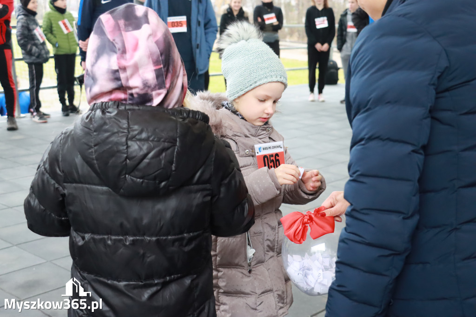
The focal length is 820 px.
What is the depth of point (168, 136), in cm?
267.7
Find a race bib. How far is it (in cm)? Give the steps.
Location: (270, 155)
Edges: (256, 157), (283, 152)
Span in the image = sqrt((283 - 256)^2 + (157 - 152)^2) = 27 px
Actual span ≈ 11.9 cm
Depth = focal length * actual span / span in the image = 820 * 11.9 / 27 = 361.4 cm
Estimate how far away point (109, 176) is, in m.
2.67
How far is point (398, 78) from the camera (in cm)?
247.6
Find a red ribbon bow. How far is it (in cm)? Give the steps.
Location: (302, 223)
Edges: (283, 227), (334, 222)
Span in the image = sqrt((334 - 283)^2 + (227 - 222)^2) = 51 px
Actual span ≈ 19.0 cm
Depth = focal length * actual span / span in the image = 820 * 19.0 / 51 = 305.5 cm
